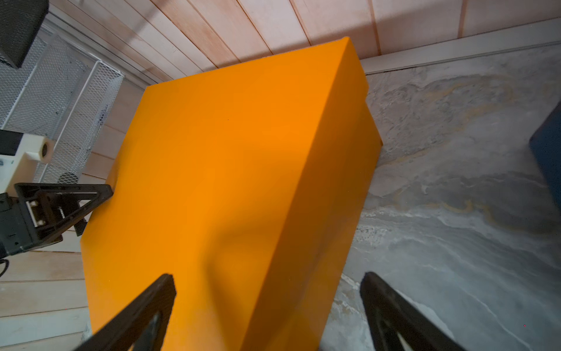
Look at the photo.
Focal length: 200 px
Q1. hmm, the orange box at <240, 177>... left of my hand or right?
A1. Left

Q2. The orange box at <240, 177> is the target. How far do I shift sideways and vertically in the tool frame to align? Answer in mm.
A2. Left: 18mm / up: 35mm

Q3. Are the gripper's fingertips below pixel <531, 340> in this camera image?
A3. No

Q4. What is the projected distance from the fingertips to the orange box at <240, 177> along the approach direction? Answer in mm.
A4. Roughly 37mm

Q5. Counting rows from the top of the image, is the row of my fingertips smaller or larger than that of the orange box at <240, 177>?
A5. Larger

